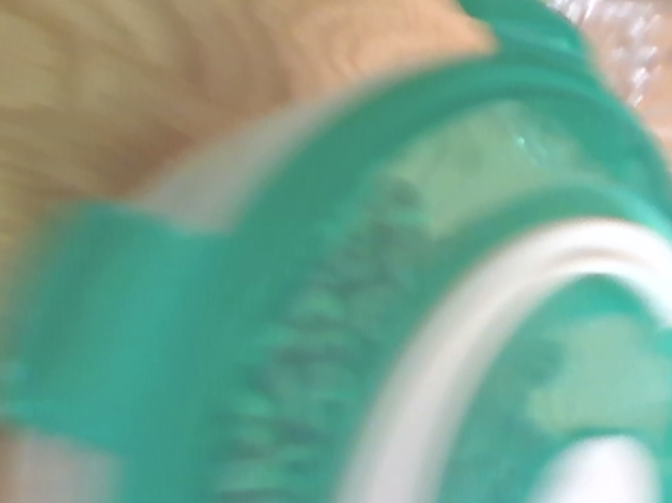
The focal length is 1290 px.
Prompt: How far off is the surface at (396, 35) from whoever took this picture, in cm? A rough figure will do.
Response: Close to 34 centimetres.

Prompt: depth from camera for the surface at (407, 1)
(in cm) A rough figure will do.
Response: It's about 34 centimetres away.

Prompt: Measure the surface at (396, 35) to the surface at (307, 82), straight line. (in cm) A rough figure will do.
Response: It comes to 3 centimetres.

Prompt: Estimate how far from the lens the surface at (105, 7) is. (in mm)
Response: I'd say 284 millimetres.

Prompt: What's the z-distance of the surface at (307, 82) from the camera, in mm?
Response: 324 millimetres.

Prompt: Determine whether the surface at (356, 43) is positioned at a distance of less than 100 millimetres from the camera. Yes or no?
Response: no

